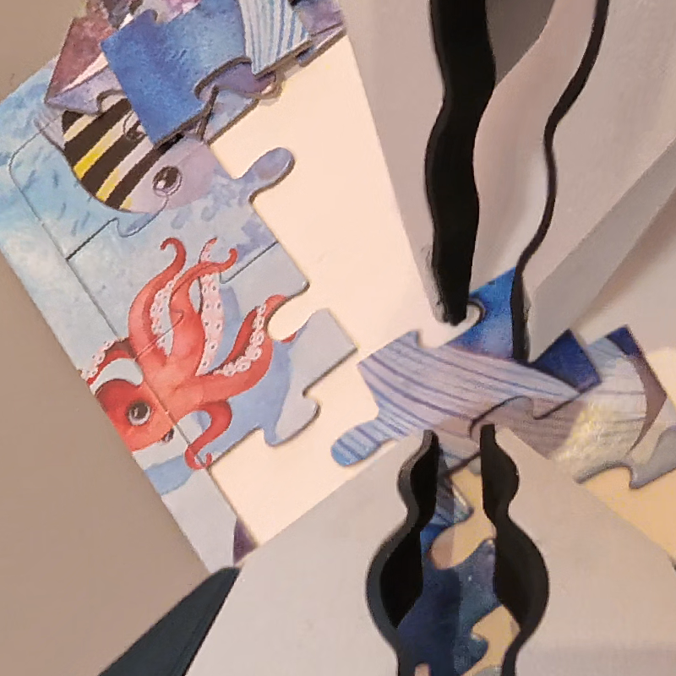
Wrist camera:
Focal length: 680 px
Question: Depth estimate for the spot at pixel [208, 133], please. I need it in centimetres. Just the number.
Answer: 20.2

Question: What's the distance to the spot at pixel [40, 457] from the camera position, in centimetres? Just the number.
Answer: 18.8

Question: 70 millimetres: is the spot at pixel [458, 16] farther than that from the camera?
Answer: yes

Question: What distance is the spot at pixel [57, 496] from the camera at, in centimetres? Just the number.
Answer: 18.3

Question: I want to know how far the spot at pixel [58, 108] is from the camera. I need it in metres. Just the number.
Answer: 0.219

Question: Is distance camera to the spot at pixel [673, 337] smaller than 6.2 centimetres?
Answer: no

